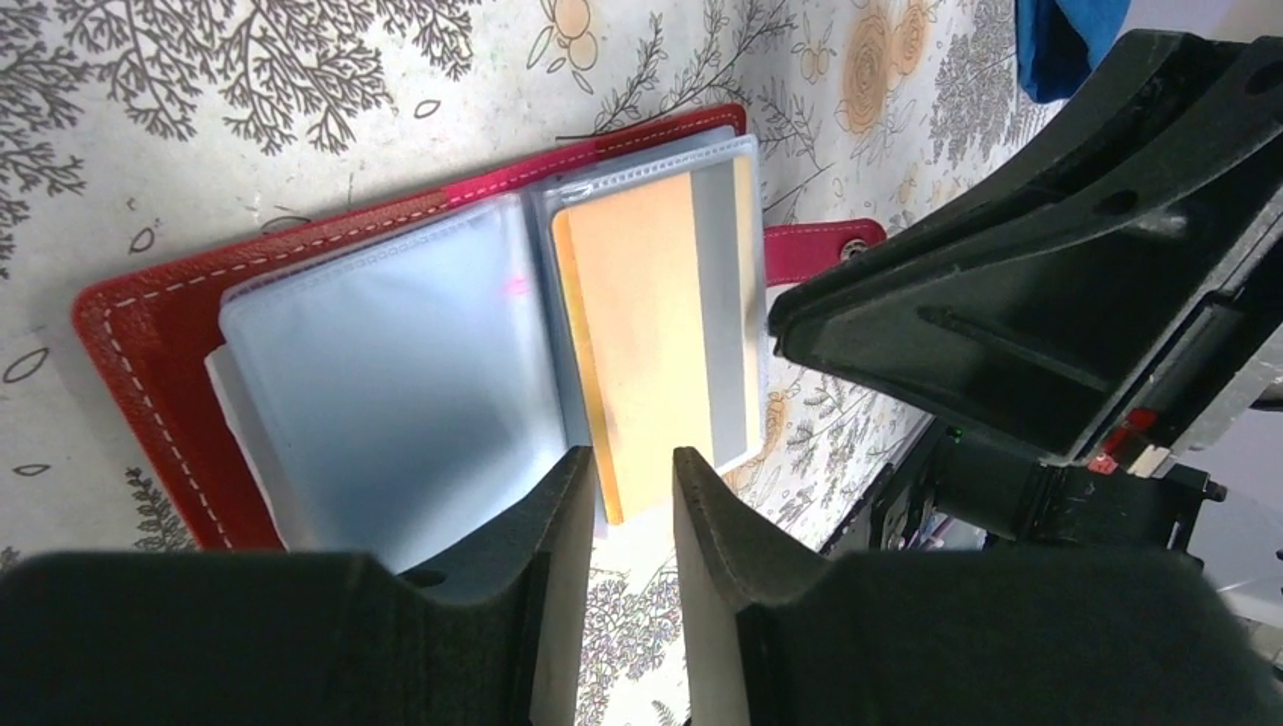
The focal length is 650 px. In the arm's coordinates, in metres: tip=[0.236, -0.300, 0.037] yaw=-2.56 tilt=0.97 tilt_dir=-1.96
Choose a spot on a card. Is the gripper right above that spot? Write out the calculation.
Card: pixel (649, 335)
Where the gripper would land: (587, 432)
Gap right in the image ~ 0.020 m
Gap up in the image ~ 0.021 m
Image right, in the arm's axes = (cos(yaw), sin(yaw)) = (cos(-2.56), sin(-2.56)) = (-0.836, -0.549)
Image up, in the arm's axes = (-sin(yaw), cos(yaw)) = (0.549, -0.836)
Move = gap right * image right + gap up * image up = 0.020 * (-0.836, -0.549) + 0.021 * (0.549, -0.836) = (-0.005, -0.029) m
Target = tip + move = (0.236, -0.300) + (-0.005, -0.029) = (0.231, -0.329) m
Length of the move = sqrt((-0.005)**2 + (-0.029)**2) = 0.029 m
Lined up (within 0.02 m)? 0.029 >= 0.02, so no
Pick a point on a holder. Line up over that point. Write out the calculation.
Holder: pixel (136, 335)
Where the gripper would land: (587, 432)
Gap right in the image ~ -0.078 m
Gap up in the image ~ 0.044 m
Image right, in the arm's axes = (cos(yaw), sin(yaw)) = (cos(-2.56), sin(-2.56)) = (-0.836, -0.549)
Image up, in the arm's axes = (-sin(yaw), cos(yaw)) = (0.549, -0.836)
Move = gap right * image right + gap up * image up = -0.078 * (-0.836, -0.549) + 0.044 * (0.549, -0.836) = (0.089, 0.006) m
Target = tip + move = (0.236, -0.300) + (0.089, 0.006) = (0.325, -0.294) m
Length of the move = sqrt(0.089**2 + 0.006**2) = 0.089 m
Lined up before the move (within 0.02 m)? 0.089 >= 0.02, so no
